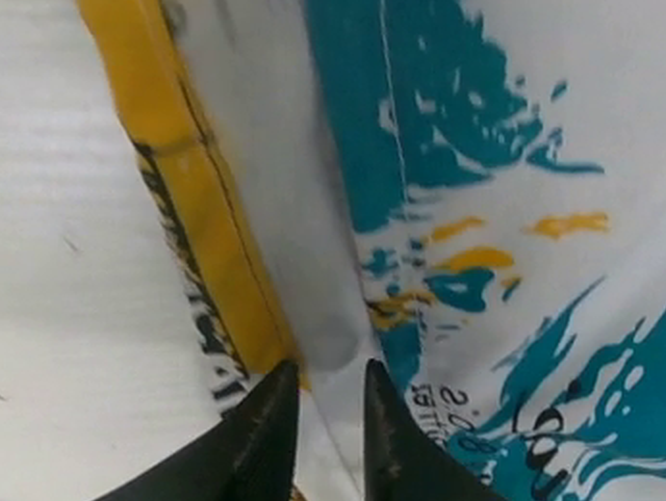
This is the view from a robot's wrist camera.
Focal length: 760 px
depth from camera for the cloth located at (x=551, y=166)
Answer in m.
0.130 m, roughly.

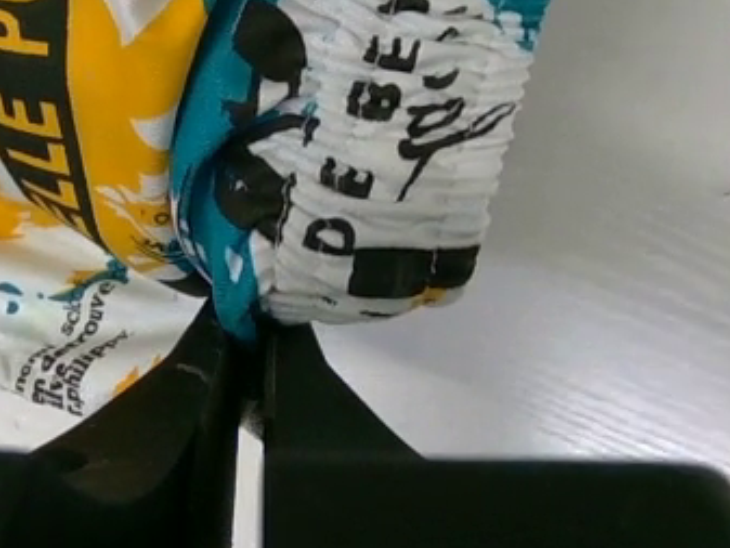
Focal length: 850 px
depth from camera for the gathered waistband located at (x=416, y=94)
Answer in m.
0.110 m, roughly.

